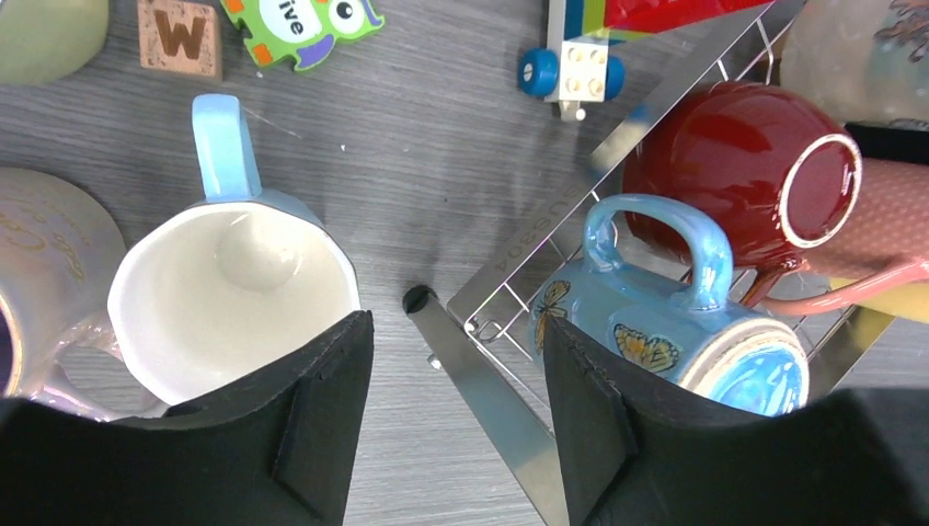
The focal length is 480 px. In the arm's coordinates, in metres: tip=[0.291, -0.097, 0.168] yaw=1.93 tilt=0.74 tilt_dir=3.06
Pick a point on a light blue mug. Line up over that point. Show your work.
Light blue mug: at (233, 282)
Spot straight below the gripper: (368, 243)
Offset right in the image ≈ -0.077 m
Offset up in the image ≈ -0.016 m
Image right, in the arm's axes = (cos(yaw), sin(yaw)) = (cos(1.93), sin(1.93)) = (-0.352, 0.936)
Image up, in the arm's axes = (-sin(yaw), cos(yaw)) = (-0.936, -0.352)
Move = offset right · image right + offset up · image up = -0.077 · (-0.352, 0.936) + (-0.016) · (-0.936, -0.352) = (0.042, -0.066) m
New position = tip + move = (0.291, -0.097) + (0.042, -0.066) = (0.333, -0.163) m
Distance to move = √(0.042² + (-0.066)²) = 0.078 m
Lined up before moving (within 0.02 m)? 0.078 ≥ 0.02, so no
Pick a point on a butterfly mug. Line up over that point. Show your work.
Butterfly mug: at (721, 350)
Spot straight below the gripper: (368, 243)
Offset right in the image ≈ 0.104 m
Offset up in the image ≈ -0.021 m
Image right, in the arm's axes = (cos(yaw), sin(yaw)) = (cos(1.93), sin(1.93)) = (-0.352, 0.936)
Image up, in the arm's axes = (-sin(yaw), cos(yaw)) = (-0.936, -0.352)
Move = offset right · image right + offset up · image up = 0.104 · (-0.352, 0.936) + (-0.021) · (-0.936, -0.352) = (-0.017, 0.105) m
New position = tip + move = (0.291, -0.097) + (-0.017, 0.105) = (0.274, 0.008) m
Distance to move = √((-0.017)² + 0.105²) = 0.106 m
Lined up before moving (within 0.02 m)? 0.106 ≥ 0.02, so no
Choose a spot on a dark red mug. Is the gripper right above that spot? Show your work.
Dark red mug: at (746, 153)
Spot straight below the gripper: (368, 243)
Offset right in the image ≈ 0.165 m
Offset up in the image ≈ 0.053 m
Image right, in the arm's axes = (cos(yaw), sin(yaw)) = (cos(1.93), sin(1.93)) = (-0.352, 0.936)
Image up, in the arm's axes = (-sin(yaw), cos(yaw)) = (-0.936, -0.352)
Move = offset right · image right + offset up · image up = 0.165 · (-0.352, 0.936) + 0.053 · (-0.936, -0.352) = (-0.108, 0.136) m
New position = tip + move = (0.291, -0.097) + (-0.108, 0.136) = (0.183, 0.039) m
Distance to move = √((-0.108)² + 0.136²) = 0.174 m
Lined up (within 0.02 m)? 0.174 ≥ 0.02, so no
